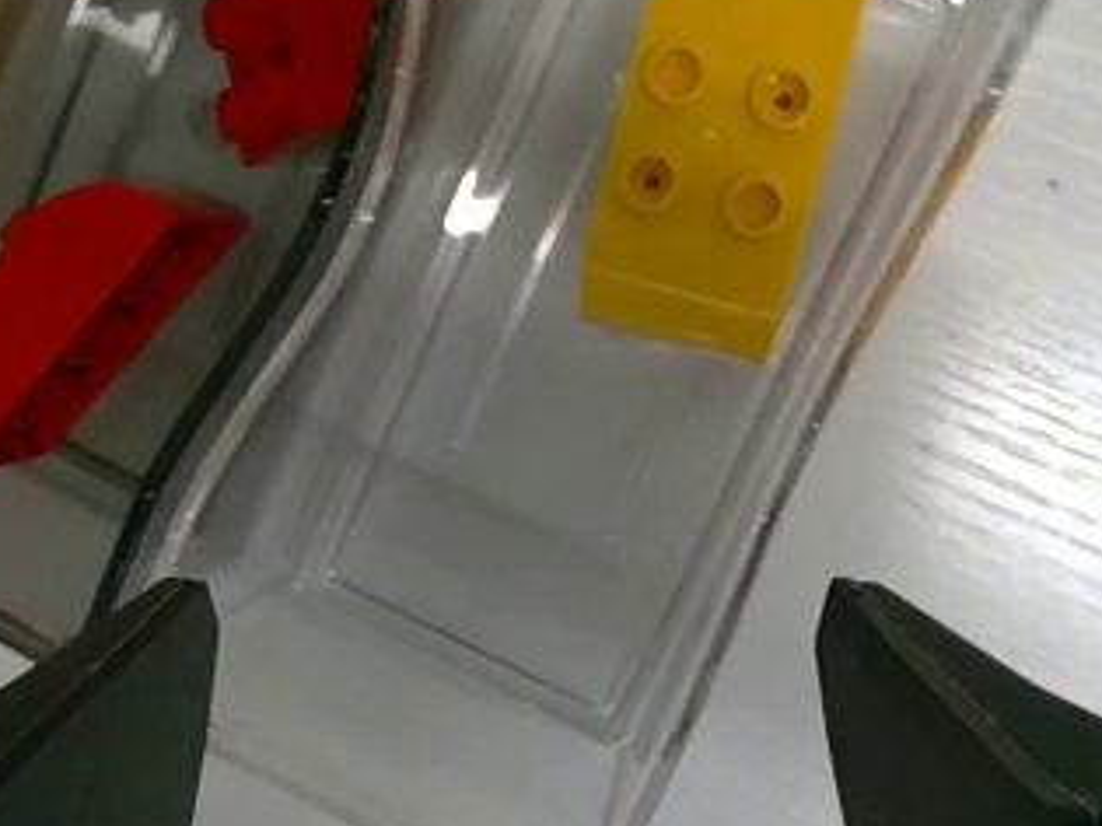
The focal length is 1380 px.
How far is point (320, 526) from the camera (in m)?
0.263
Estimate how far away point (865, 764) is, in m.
0.131
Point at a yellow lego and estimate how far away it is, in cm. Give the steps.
Pixel: (718, 148)
Endpoints: (618, 124), (818, 174)
Apparent size = sqrt((818 - 618)^2 + (174 - 124)^2) = 206 px
Physical size: about 3.1 cm
Distance from the camera = focal length * physical size / apparent size = 1380 * 3.1 / 206 = 20.8 cm
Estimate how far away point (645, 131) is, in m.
0.207
